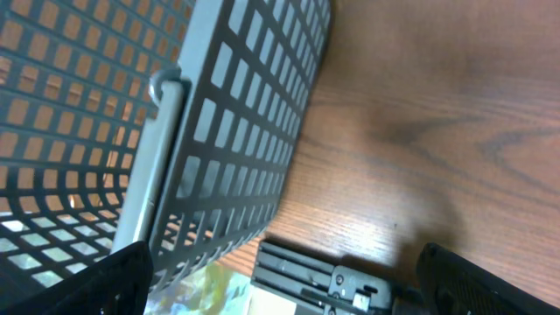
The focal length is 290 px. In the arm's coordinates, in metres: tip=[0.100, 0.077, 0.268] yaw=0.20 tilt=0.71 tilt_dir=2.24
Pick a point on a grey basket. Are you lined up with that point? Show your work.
Grey basket: at (76, 163)
Going straight down, the gripper lands at: (362, 221)
Offset right in the image ≈ -0.283 m
Offset up in the image ≈ 0.059 m
Image right, in the arm's axes = (cos(yaw), sin(yaw)) = (cos(0.20), sin(0.20)) = (0.980, 0.199)
Image up, in the arm's axes = (-sin(yaw), cos(yaw)) = (-0.199, 0.980)
Move = offset right * image right + offset up * image up = -0.283 * (0.980, 0.199) + 0.059 * (-0.199, 0.980) = (-0.289, 0.002) m
New position = tip + move = (0.100, 0.077) + (-0.289, 0.002) = (-0.189, 0.079) m
Length of the move = sqrt((-0.289)^2 + 0.002^2) = 0.289 m
Lined up (within 0.02 m)? 0.289 >= 0.02, so no
